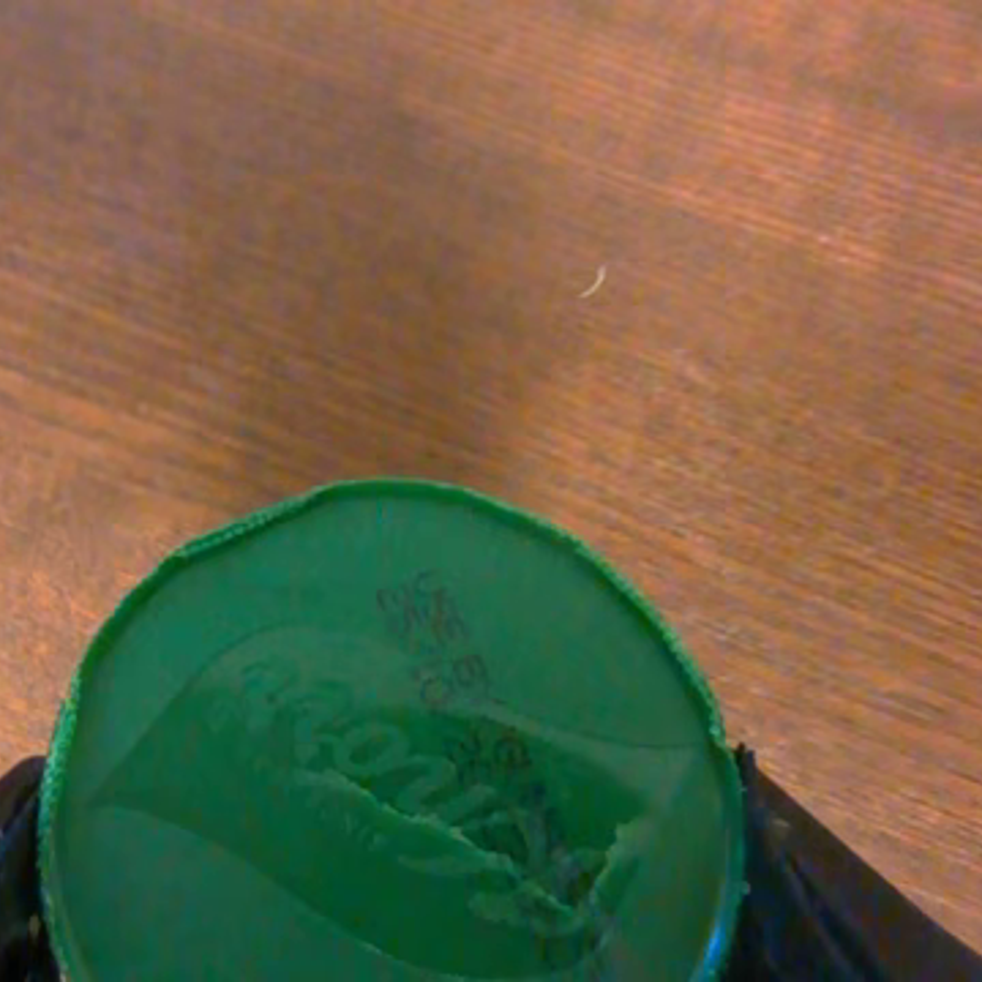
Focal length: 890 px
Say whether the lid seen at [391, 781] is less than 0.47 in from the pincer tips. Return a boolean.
false
